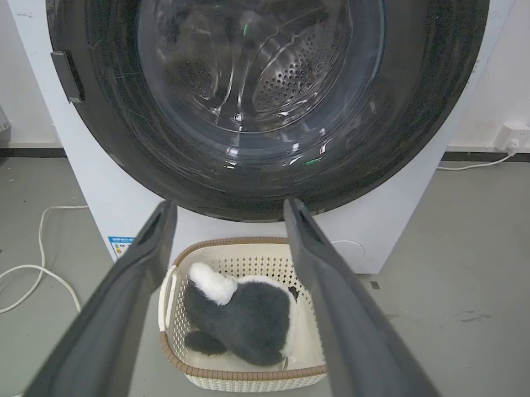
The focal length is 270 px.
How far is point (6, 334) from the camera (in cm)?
53.7
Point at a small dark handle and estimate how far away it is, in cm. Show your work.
Position in the image: (66, 74)
Endpoints: (59, 51), (78, 103)
Apparent size = sqrt((78 - 59)^2 + (103 - 51)^2) = 55 px
Real size ≈ 6.2 cm
Distance from the camera = focal length * real size / apparent size = 270 * 6.2 / 55 = 30.4 cm
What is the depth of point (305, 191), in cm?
40.7
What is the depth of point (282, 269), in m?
0.55
